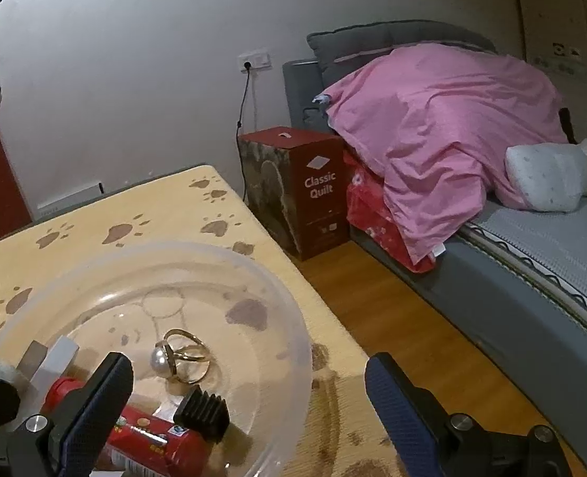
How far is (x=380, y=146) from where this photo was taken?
1182 mm

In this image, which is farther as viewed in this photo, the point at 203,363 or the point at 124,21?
the point at 124,21

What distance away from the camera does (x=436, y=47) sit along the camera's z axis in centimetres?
126.8

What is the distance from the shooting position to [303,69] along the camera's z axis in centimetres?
157.8

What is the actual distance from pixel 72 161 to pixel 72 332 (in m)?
1.55

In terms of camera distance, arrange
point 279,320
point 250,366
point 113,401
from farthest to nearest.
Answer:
point 279,320 > point 250,366 > point 113,401

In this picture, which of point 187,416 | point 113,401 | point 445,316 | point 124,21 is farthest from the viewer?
point 124,21

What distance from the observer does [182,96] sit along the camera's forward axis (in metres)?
1.47

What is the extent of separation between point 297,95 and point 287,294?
5.464 ft

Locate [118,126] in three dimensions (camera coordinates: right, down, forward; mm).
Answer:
(-850, -583, 1388)

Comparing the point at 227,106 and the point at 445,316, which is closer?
the point at 445,316

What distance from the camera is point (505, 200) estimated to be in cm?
93.3

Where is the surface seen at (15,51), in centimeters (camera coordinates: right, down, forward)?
(-130.9, -99.7, 95.5)

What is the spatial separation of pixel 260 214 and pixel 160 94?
817 mm

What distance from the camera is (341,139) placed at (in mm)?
1347

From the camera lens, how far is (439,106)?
91.7cm

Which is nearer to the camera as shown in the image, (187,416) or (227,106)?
(187,416)

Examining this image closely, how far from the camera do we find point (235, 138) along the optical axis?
1.67 metres

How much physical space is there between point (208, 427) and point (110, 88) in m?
1.67

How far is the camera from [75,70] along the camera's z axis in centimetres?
116.4

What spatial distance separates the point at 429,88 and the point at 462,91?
12.5 centimetres

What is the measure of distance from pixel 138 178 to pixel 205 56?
28.85 inches

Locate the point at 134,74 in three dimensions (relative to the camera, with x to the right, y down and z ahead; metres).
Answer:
(-0.747, -0.836, 1.316)
